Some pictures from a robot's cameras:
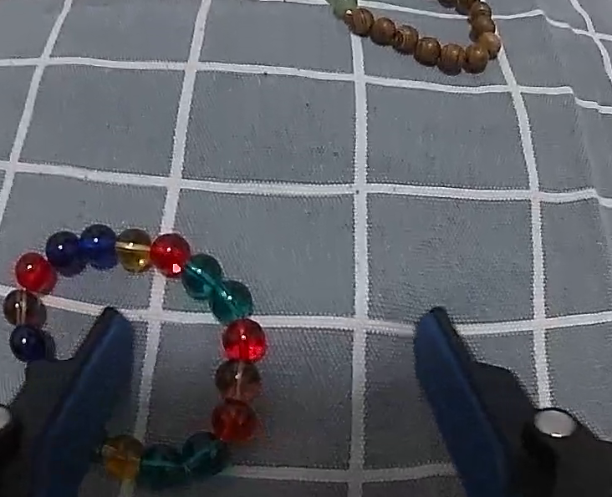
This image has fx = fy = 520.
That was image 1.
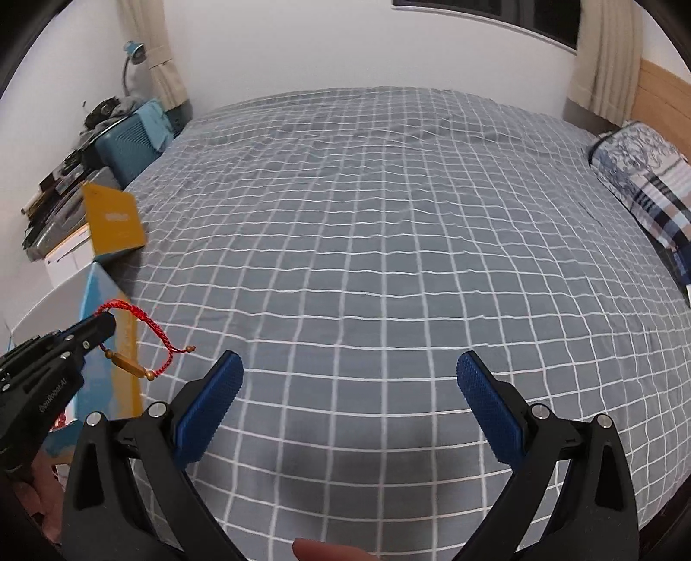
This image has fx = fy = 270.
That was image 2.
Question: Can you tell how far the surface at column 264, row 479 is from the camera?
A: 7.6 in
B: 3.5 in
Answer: A: 7.6 in

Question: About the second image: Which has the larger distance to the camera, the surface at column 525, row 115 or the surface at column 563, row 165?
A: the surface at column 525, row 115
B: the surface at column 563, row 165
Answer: A: the surface at column 525, row 115

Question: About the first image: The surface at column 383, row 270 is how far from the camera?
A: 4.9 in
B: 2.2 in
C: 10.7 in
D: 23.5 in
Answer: A: 4.9 in

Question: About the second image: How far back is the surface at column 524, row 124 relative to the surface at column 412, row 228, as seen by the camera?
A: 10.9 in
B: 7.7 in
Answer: A: 10.9 in

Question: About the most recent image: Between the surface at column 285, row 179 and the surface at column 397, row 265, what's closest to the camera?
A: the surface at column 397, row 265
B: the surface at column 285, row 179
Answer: A: the surface at column 397, row 265

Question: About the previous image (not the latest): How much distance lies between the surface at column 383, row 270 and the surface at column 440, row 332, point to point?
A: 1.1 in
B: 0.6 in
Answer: A: 1.1 in

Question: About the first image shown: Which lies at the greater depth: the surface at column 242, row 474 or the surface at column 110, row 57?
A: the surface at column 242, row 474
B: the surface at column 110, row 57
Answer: B: the surface at column 110, row 57

